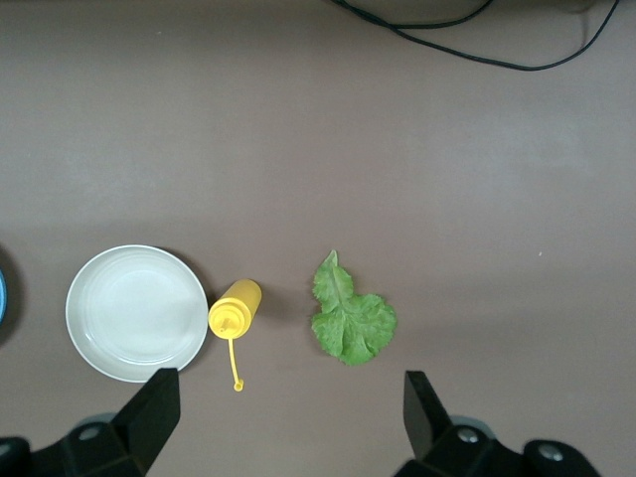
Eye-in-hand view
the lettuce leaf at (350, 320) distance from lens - 22.2 inches
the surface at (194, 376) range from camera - 22.7 inches
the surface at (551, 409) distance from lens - 23.7 inches
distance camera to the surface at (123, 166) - 21.6 inches
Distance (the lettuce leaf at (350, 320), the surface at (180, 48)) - 18.1 inches
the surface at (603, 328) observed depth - 23.5 inches
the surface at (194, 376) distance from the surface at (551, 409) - 22.0 inches
